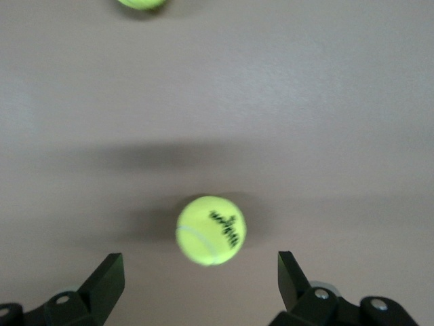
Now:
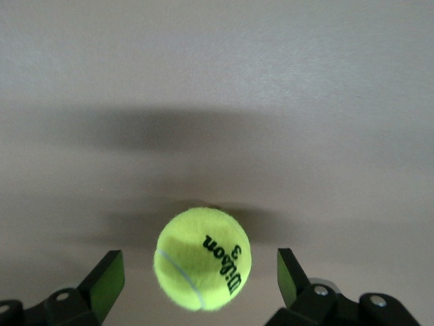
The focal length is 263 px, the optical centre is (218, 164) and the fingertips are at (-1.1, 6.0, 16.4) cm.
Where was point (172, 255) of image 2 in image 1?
[189, 227]
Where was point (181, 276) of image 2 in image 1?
[197, 239]
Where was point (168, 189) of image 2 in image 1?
[177, 190]
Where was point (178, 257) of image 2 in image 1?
[194, 227]
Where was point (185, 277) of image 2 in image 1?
[200, 239]
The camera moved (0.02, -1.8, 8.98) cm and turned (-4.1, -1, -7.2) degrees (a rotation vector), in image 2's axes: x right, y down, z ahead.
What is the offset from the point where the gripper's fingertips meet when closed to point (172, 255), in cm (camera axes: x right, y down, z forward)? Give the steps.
Match in image 1: (189, 227)
Lens distortion: small
With the camera's turn undone = (189, 227) rotated by (4.1, 1, 7.2) degrees = (188, 204)
Disparity in y = 204 - 255 = -51 px
Pixels from centre = 204 - 164 = 40 px
Depth = (focal length * move down - pixels from centre * move ahead) / disparity = (263 * (-1.8) - 40 * 8.98) / (-51) = (-473.4 - 359.2) / (-51) = -832.6 / (-51) = 16.3 cm
Right of the camera = (x - centre x) * depth / focal length = (172 - 218) * 16.3 / 263 = -2.9 cm
Down from the camera = (y - centre y) * depth / focal length = (255 - 164) * 16.3 / 263 = 5.6 cm
Offset = (right, down, depth) - fingertips = (-2.9, 5.6, 16.3) - (-1.1, 6.0, 16.4) = (-1.8, -0.4, -0.1) cm
Is that point where the fingertips would close? yes
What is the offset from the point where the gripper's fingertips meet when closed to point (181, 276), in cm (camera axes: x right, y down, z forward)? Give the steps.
Match in image 1: (197, 239)
Lens distortion: small
With the camera's turn undone = (197, 239) rotated by (4.1, 1, 7.2) degrees = (194, 216)
Disparity in y = 216 - 276 = -60 px
Pixels from centre = 216 - 164 = 52 px
Depth = (focal length * move down - pixels from centre * move ahead) / disparity = (263 * (-1.8) - 52 * 8.98) / (-60) = (-473.4 - 466.96) / (-60) = -940.36 / (-60) = 15.7 cm
Right of the camera = (x - centre x) * depth / focal length = (181 - 218) * 15.7 / 263 = -2.2 cm
Down from the camera = (y - centre y) * depth / focal length = (276 - 164) * 15.7 / 263 = 6.7 cm
Offset = (right, down, depth) - fingertips = (-2.2, 6.7, 15.7) - (-1.1, 6.0, 16.4) = (-1.1, 0.7, -0.7) cm
Is that point where the fingertips would close? yes
